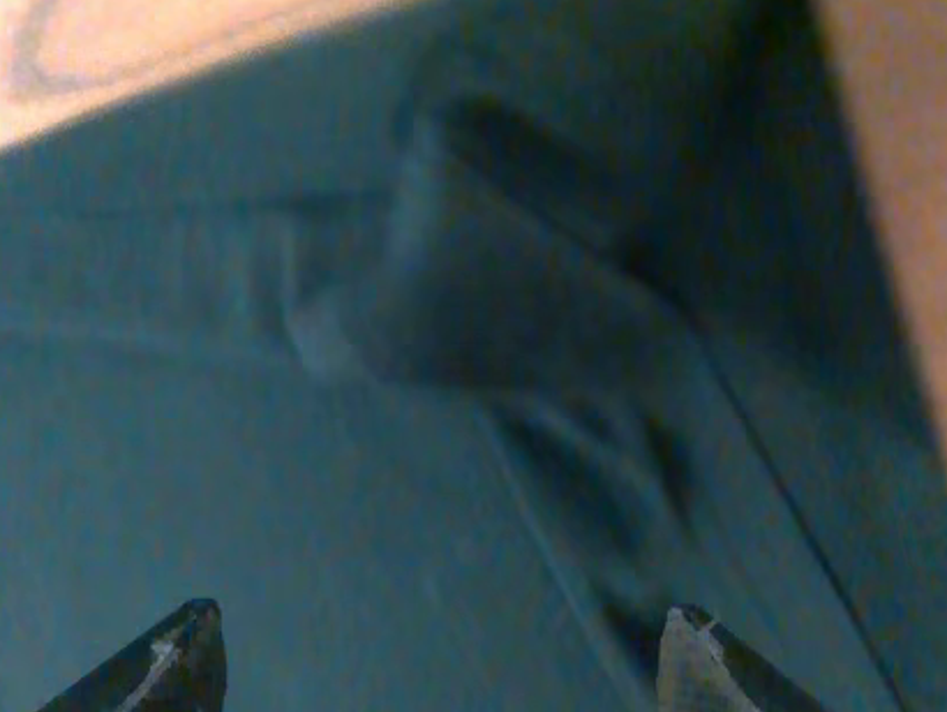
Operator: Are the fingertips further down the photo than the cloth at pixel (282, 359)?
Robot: Yes.
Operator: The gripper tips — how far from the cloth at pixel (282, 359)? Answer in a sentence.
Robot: It measures 11.4 cm.
